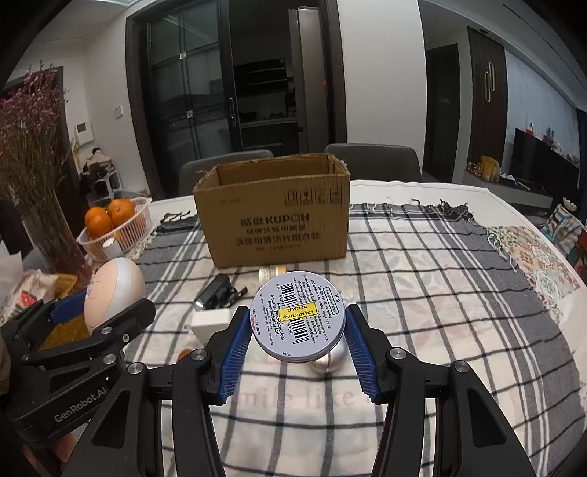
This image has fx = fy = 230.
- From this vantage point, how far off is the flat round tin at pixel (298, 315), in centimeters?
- 11.0 centimeters.
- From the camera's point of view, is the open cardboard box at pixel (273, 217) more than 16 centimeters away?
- Yep.
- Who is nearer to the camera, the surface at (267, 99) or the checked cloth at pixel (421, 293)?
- The checked cloth at pixel (421, 293).
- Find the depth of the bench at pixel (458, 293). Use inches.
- 11.6 inches.
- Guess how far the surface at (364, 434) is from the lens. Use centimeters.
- 16.5 centimeters.
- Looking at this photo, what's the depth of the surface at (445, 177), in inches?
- 101.2 inches.
